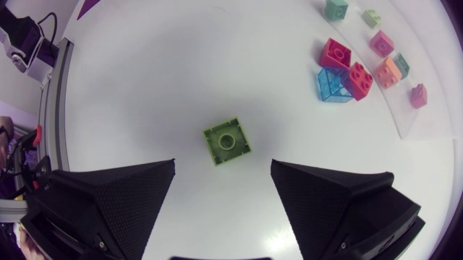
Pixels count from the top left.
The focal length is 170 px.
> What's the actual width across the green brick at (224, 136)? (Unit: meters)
approx. 0.031m
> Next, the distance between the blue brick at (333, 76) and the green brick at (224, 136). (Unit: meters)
approx. 0.122m
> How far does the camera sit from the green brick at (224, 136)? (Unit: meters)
approx. 0.134m
